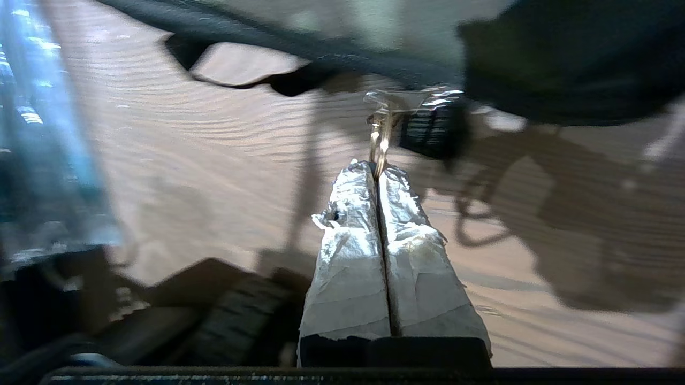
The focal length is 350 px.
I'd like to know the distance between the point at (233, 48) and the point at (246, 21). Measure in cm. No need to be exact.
The straight-line distance between the point at (233, 48) and the point at (246, 21) is 23 cm.
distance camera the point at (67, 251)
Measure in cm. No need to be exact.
Measured from the camera, the point at (67, 251) is 51 cm away.
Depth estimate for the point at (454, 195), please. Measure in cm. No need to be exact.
In camera coordinates, the point at (454, 195) has a depth of 30 cm.
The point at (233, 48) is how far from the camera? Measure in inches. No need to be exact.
In this image, the depth of the point at (233, 48) is roughly 13 in.
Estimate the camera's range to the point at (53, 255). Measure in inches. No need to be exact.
From where the picture was taken, the point at (53, 255) is about 20 in away.
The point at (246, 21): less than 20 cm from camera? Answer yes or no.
Yes
